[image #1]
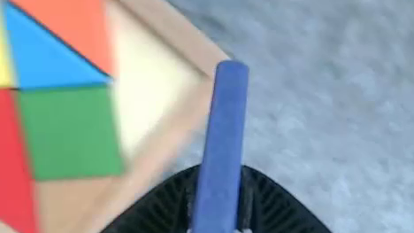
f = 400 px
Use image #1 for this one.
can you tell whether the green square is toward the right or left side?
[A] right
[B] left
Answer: [B]
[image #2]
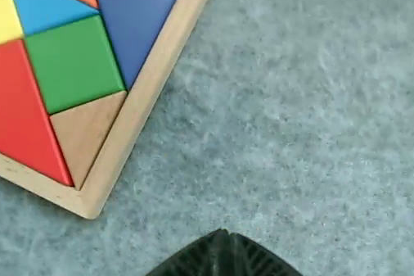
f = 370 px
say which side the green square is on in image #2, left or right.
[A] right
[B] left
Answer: [B]
